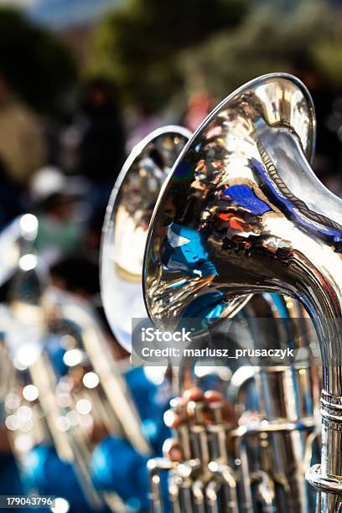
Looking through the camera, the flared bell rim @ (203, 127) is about 4.6 feet away.
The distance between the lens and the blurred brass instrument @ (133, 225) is 5.9 feet.
